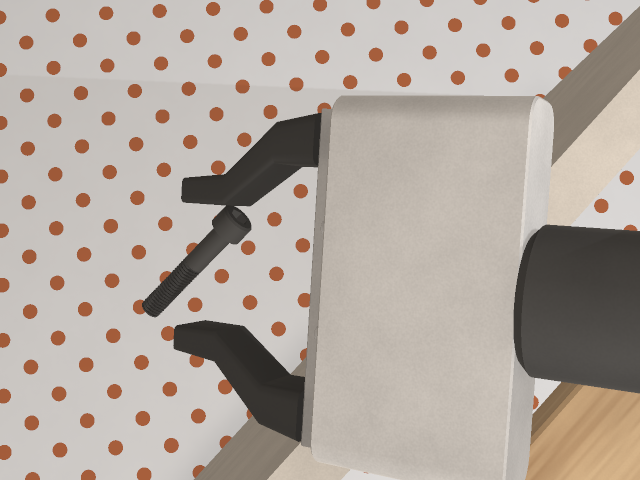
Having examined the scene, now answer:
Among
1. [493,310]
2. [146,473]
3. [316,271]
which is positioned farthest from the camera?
[146,473]

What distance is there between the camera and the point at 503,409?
0.247 metres

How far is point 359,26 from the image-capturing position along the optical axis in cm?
116.7

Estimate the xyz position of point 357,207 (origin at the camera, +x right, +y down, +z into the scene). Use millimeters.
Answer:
(12, -10, 267)

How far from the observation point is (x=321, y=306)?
0.895ft

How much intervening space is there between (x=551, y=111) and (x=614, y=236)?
47 millimetres

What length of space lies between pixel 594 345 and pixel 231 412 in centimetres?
93.7

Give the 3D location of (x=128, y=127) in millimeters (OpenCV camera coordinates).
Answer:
(-257, -151, 1157)

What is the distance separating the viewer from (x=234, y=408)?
1126 millimetres

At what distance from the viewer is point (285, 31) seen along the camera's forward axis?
116.7 centimetres

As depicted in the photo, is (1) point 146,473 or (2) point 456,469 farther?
(1) point 146,473

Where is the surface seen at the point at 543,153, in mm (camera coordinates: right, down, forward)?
(67, -26, 258)

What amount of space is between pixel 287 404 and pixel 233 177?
0.078 meters

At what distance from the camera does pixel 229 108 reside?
45.61 inches

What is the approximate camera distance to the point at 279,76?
3.812 feet

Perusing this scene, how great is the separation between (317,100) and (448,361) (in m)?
0.933

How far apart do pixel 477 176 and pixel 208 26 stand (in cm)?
97.7

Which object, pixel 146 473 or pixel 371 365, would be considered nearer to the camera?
pixel 371 365

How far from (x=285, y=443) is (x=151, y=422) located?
31.41 inches

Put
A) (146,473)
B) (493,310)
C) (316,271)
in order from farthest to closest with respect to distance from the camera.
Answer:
(146,473), (316,271), (493,310)

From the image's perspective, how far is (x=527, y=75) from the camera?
3.810 ft

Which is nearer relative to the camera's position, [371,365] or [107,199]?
[371,365]

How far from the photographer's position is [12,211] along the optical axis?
1148 millimetres
